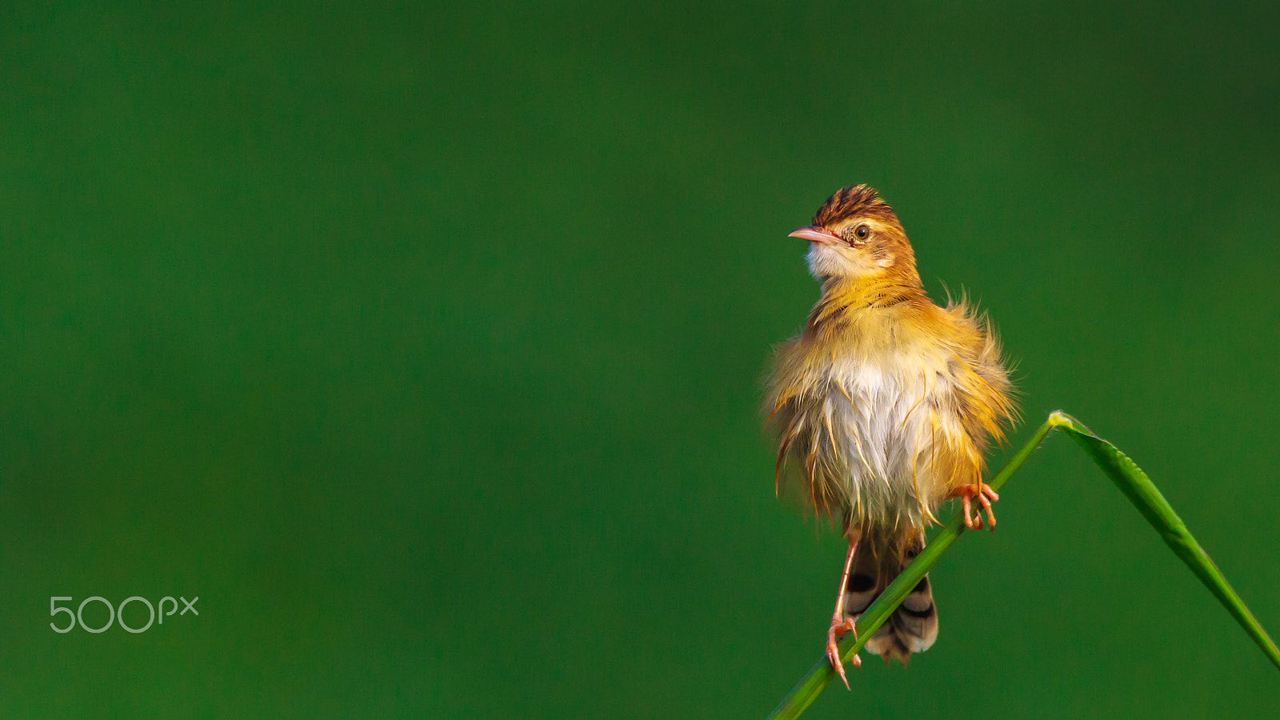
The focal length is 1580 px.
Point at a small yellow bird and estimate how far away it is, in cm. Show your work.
Location: (885, 411)
Edge pixels: (870, 189), (904, 662)
Size in the image = √((904 − 870)² + (662 − 189)²) = 474 px
True size ≈ 10.0 cm
Distance = focal length × true size ÷ size in the image = 1580 × 10.0 ÷ 474 = 33.3 cm
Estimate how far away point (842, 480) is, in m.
0.337
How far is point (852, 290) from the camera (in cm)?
33.5
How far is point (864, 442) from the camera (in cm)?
33.1
